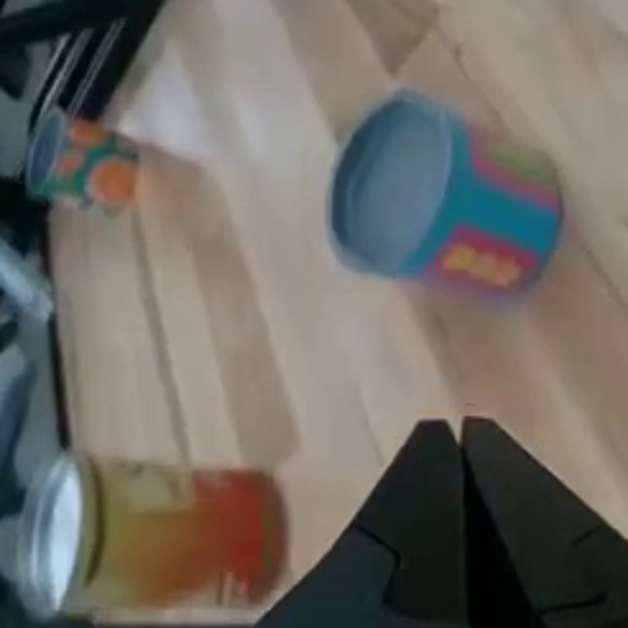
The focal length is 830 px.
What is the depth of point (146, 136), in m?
0.638
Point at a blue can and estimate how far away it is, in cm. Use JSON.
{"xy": [442, 192], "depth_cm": 26.8}
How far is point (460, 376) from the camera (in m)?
0.321
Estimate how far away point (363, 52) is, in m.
0.424
